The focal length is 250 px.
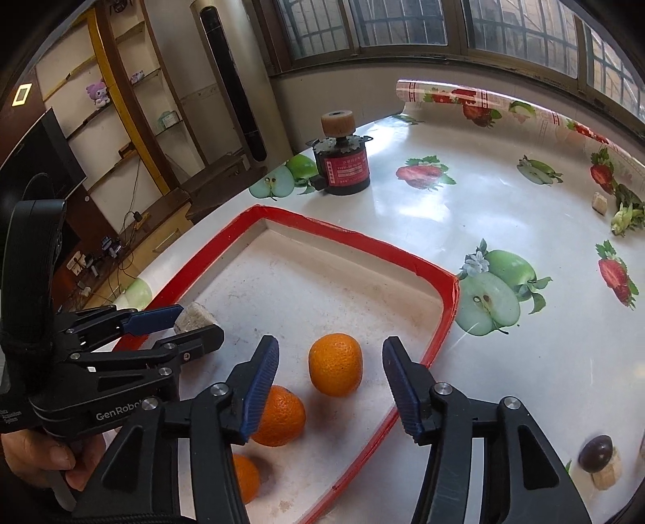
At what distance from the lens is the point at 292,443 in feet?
0.402

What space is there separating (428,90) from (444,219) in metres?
0.268

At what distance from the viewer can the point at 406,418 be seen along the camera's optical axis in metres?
0.076

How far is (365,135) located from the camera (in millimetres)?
354

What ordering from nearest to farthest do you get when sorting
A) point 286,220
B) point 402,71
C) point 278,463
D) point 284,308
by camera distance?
1. point 278,463
2. point 284,308
3. point 286,220
4. point 402,71

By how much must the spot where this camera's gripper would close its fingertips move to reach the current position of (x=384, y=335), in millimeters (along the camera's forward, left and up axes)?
(27, -35, -1)

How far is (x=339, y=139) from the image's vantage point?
232mm

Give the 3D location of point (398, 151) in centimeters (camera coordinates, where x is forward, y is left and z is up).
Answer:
(31.8, -10.1, 18.4)

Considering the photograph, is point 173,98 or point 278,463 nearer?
point 278,463

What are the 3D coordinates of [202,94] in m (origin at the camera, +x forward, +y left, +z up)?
(1.362, 0.990, 1.439)

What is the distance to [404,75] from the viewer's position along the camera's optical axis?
0.913m

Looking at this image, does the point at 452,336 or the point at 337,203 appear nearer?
the point at 452,336

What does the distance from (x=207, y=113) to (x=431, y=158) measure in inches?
77.83

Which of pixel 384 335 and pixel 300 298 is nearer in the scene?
pixel 384 335

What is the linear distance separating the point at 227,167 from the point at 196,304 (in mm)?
1343

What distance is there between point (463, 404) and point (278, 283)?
0.542 feet

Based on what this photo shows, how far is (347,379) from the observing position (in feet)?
0.393

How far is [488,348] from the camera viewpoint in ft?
0.439

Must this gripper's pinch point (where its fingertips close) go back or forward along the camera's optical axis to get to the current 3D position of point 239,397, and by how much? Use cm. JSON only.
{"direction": "back", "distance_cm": 5.6}

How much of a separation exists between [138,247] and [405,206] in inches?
65.67

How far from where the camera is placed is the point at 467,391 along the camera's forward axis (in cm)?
12.1

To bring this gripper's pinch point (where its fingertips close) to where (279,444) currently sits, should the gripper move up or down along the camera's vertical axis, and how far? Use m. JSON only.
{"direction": "down", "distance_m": 0.053}

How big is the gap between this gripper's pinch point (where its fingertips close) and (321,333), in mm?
38

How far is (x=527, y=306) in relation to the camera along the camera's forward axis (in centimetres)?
14.1

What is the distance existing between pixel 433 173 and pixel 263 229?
0.694 ft

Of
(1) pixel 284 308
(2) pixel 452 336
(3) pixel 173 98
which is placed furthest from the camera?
(3) pixel 173 98

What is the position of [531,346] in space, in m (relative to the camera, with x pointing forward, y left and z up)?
(0.123, -0.138, -0.047)
